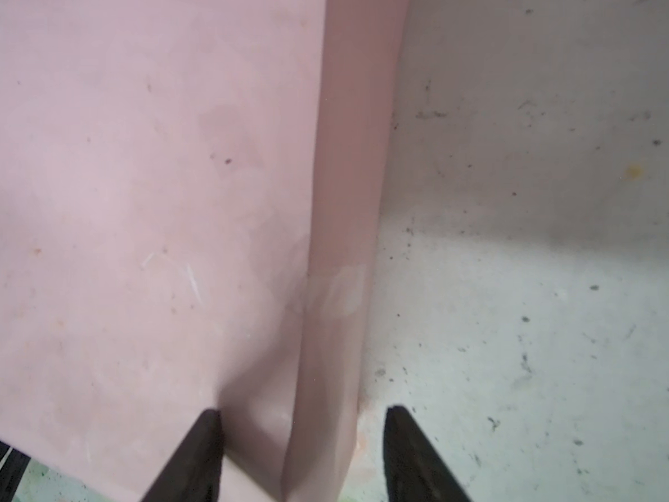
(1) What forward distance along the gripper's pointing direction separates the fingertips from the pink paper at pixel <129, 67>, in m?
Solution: 0.031 metres.
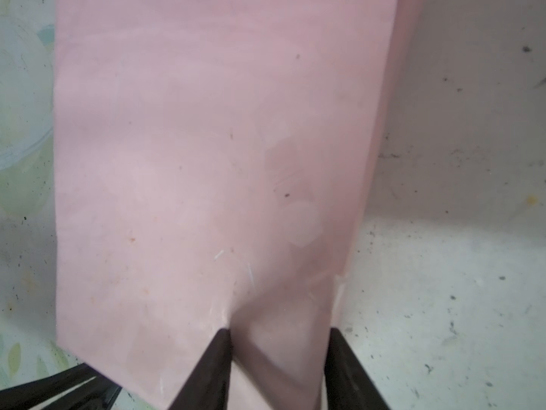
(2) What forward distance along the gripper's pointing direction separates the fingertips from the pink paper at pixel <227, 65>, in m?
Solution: 0.023 metres.
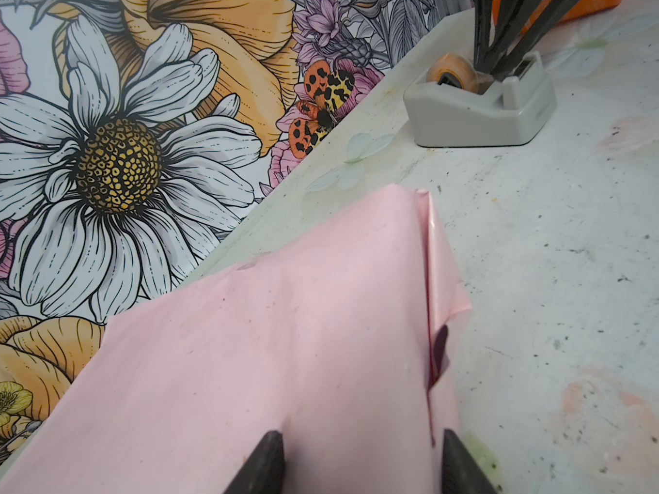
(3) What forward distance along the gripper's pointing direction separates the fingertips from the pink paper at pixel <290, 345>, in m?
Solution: 0.029 metres.
